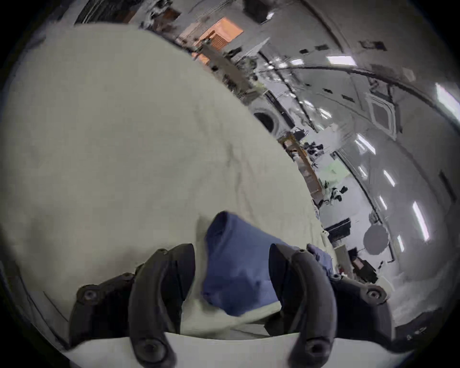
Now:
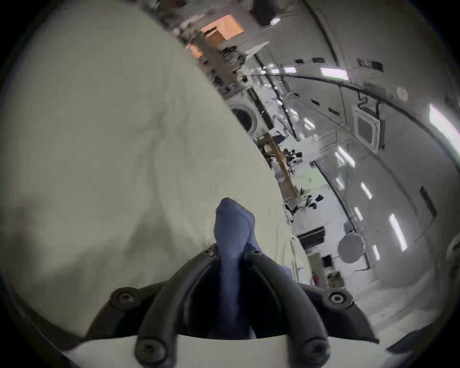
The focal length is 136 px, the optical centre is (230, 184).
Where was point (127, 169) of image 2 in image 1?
[230, 199]
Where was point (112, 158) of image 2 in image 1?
[219, 193]
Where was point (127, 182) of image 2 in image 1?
[233, 209]
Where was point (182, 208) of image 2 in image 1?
[262, 219]
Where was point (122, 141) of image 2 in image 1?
[219, 177]
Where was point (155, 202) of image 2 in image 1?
[250, 218]
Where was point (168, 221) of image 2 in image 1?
[258, 230]
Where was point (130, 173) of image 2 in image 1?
[233, 201]
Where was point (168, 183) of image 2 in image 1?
[251, 202]
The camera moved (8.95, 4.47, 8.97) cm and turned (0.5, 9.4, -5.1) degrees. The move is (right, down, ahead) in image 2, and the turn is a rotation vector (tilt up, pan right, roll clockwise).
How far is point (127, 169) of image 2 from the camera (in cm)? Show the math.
Match in image 1: (230, 199)
Lens distortion: too large to triangulate
Depth by eye ≈ 14.0 cm
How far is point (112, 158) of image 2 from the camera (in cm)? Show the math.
Match in image 1: (219, 193)
Lens distortion: too large to triangulate
Depth by eye ≈ 12.3 cm
